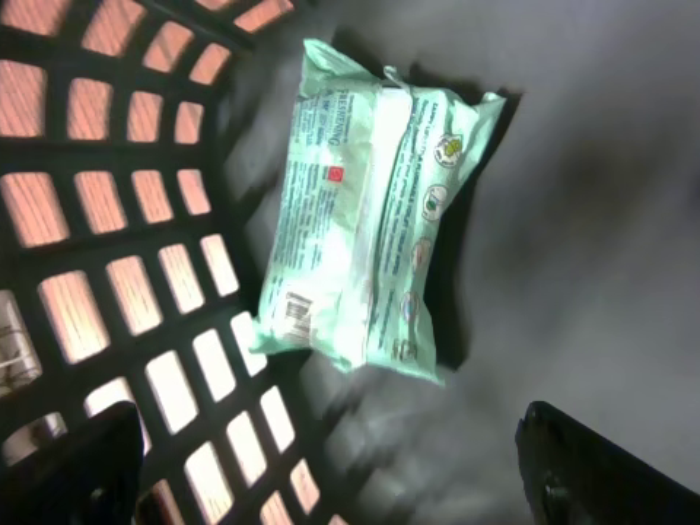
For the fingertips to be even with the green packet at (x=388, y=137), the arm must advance 9.2 centimetres.
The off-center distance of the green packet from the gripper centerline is 2.2 centimetres to the right.
